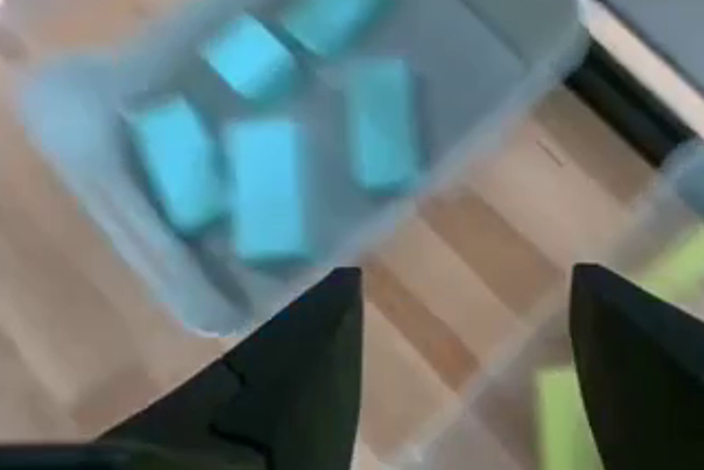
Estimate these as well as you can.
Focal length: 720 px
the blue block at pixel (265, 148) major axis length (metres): 0.063
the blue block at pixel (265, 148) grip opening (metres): 0.030
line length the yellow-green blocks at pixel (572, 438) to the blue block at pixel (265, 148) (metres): 0.176
